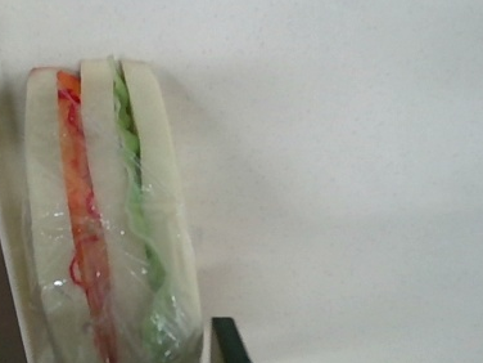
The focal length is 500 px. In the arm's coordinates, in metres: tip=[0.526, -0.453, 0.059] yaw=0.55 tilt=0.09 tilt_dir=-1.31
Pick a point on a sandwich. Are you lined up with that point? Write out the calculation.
Sandwich: pixel (112, 278)
Going straight down, the gripper lands at: (132, 328)
Error right in the picture ~ -0.004 m
Error up in the picture ~ 0.024 m
Picture right, in the arm's axes = (cos(yaw), sin(yaw)) = (cos(0.55), sin(0.55)) = (0.853, 0.523)
Picture up, in the arm's axes = (-sin(yaw), cos(yaw)) = (-0.523, 0.853)
Move = error right * picture right + error up * picture up = -0.004 * (0.853, 0.523) + 0.024 * (-0.523, 0.853) = (-0.016, 0.018) m
Target = tip + move = (0.526, -0.453) + (-0.016, 0.018) = (0.510, -0.435) m
Distance to move = sqrt((-0.016)**2 + 0.018**2) = 0.024 m
Lined up (within 0.02 m)? 0.024 >= 0.02, so no
